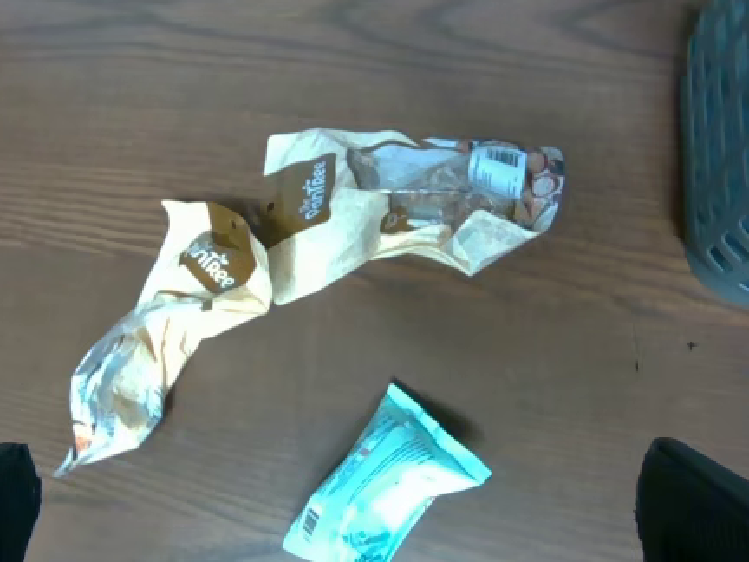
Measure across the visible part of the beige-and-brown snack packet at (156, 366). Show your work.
Actual span ≈ 18.4 cm
Edges: (110, 455), (237, 216)
Span in the image = √((237 - 110)² + (455 - 216)²) = 271 px
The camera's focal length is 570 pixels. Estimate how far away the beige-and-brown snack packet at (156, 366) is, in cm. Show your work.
Distance from the camera = focal length × actual span / span in the image = 570 × 18.4 / 271 = 38.7 cm
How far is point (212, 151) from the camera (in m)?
0.479
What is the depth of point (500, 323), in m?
0.395
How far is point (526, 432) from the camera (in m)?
0.370
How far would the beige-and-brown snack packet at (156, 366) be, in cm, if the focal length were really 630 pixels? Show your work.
Distance from the camera = focal length × actual span / span in the image = 630 × 18.4 / 271 = 42.8 cm
